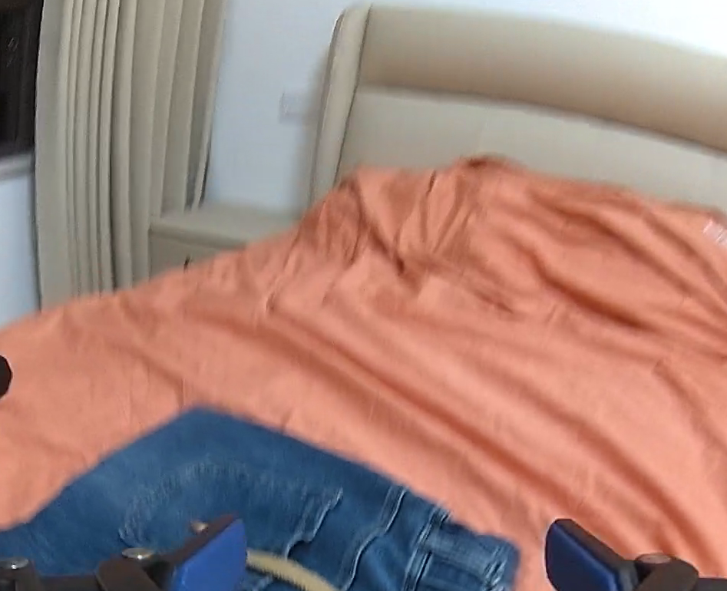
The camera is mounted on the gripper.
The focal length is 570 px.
**Question:** For this photo, is the spot at (426,25) or the spot at (435,173) closer to the camera?
**Answer:** The spot at (435,173), by the look of it.

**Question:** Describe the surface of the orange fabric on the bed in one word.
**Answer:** Wrinkled

**Question:** Please report the distance between the lens and the spot at (239,259).
**Answer:** About 41.8 inches.

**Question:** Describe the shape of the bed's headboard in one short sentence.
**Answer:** It is a wide, roughly rectangular panel with rounded upper corners.

**Question:** Depth reading at the orange bedsheet @ (558,409)?
**Answer:** I'd estimate 24.4 inches.

**Question:** how far the orange bedsheet @ (558,409) from the spot at (435,173)
**Answer:** I'd say 28.0 inches.

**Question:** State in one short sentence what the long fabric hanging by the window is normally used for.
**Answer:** It is a curtain, used to cover the window and block light.

